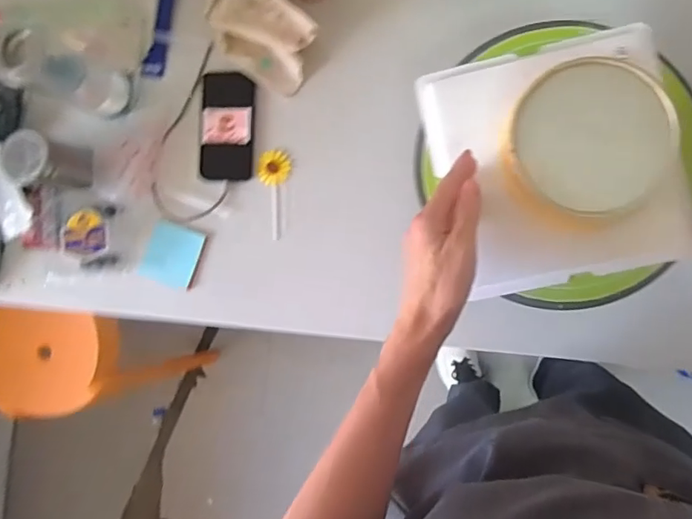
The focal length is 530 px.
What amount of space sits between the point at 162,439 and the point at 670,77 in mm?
1548

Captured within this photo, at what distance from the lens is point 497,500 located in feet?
1.109

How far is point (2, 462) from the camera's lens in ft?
5.376

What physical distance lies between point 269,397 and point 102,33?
1093 mm

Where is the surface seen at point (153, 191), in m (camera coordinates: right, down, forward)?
(-0.251, -0.093, 0.740)

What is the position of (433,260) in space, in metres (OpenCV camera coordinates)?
(0.071, 0.000, 0.411)

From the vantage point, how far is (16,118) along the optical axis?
2.561 feet

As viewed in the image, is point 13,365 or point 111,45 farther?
point 13,365

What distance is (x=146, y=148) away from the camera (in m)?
0.735

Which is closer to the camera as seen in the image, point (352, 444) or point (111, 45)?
point (352, 444)

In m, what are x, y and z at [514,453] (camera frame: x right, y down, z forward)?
(0.143, 0.161, 0.436)

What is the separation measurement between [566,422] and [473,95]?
329 mm

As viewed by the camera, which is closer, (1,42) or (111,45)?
(1,42)

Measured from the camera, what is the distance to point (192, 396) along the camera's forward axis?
1602mm

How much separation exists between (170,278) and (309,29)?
39.2 cm

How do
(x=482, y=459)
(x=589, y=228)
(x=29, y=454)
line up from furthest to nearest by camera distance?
1. (x=29, y=454)
2. (x=589, y=228)
3. (x=482, y=459)

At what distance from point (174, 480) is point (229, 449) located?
0.191m

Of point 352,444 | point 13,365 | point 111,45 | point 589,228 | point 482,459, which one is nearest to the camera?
point 352,444

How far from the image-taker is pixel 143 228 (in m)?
0.749

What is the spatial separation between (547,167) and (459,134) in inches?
4.43

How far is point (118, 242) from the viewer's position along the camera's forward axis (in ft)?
2.449

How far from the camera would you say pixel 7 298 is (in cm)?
82.0

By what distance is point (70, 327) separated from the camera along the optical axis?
3.809ft
